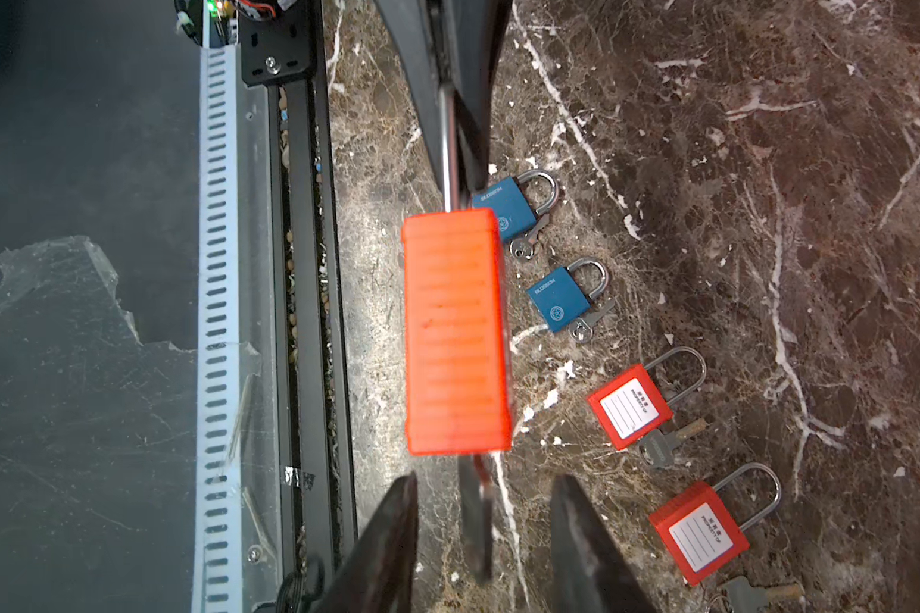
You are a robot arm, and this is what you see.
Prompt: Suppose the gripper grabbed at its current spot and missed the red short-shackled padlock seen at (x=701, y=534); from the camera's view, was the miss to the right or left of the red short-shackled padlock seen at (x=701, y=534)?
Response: left

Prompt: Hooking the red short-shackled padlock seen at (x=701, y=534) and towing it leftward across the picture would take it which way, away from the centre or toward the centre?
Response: toward the centre

